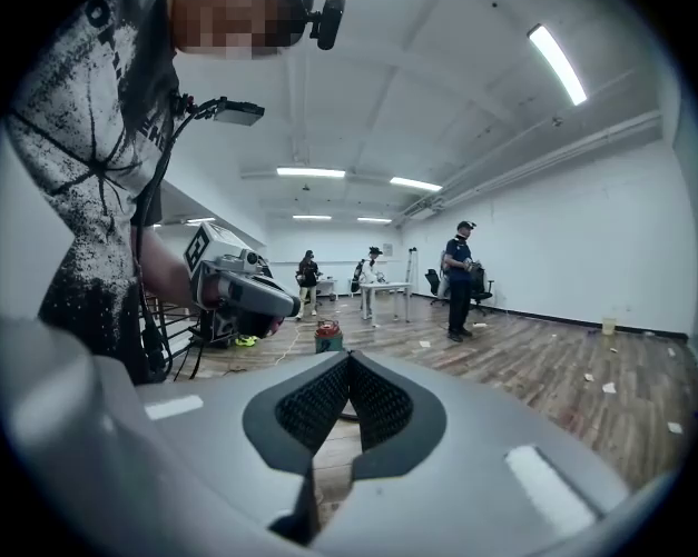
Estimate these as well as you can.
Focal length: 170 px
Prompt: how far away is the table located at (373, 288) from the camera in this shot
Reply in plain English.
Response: 3.00 m from the camera.

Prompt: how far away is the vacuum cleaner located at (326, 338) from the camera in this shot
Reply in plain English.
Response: 1.74 m from the camera.

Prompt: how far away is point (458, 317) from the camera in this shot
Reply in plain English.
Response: 2.21 m from the camera.

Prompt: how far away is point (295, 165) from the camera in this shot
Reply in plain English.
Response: 3.51 m from the camera.

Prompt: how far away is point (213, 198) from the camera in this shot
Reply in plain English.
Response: 2.34 m from the camera.

